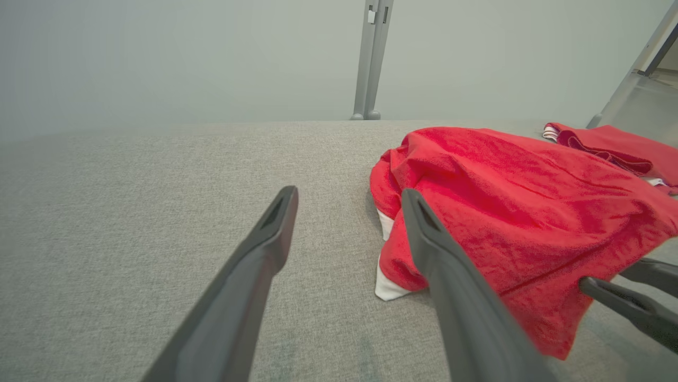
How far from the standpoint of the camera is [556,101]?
85.5 centimetres

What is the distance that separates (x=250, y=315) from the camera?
0.062m

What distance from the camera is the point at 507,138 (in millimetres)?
207

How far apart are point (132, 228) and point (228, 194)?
0.259 ft

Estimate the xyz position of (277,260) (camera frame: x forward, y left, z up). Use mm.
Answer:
(81, 19, -25)

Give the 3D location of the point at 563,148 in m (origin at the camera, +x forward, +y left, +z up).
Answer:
(0.188, -0.168, 0.025)

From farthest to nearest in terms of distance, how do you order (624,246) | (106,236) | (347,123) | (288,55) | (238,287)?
(288,55) → (347,123) → (106,236) → (624,246) → (238,287)

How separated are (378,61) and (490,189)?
0.575 meters

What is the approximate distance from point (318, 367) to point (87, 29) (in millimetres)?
715

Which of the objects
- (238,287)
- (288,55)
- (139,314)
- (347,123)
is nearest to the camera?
(238,287)

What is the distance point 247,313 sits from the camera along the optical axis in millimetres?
61

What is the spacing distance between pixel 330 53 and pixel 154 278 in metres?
0.579

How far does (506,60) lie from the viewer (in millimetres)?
723

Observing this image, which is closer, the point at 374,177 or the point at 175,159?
the point at 374,177

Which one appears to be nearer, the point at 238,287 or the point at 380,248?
the point at 238,287

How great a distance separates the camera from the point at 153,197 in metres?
0.234

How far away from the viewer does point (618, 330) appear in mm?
179

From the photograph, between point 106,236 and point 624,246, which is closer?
point 624,246

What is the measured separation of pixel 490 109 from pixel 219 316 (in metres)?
0.962

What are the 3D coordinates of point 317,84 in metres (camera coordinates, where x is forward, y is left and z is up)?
(0.646, 0.054, 0.247)

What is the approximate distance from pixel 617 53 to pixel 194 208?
1.253 meters

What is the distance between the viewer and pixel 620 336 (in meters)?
0.175

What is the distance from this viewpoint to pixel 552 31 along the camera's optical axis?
69.3 centimetres
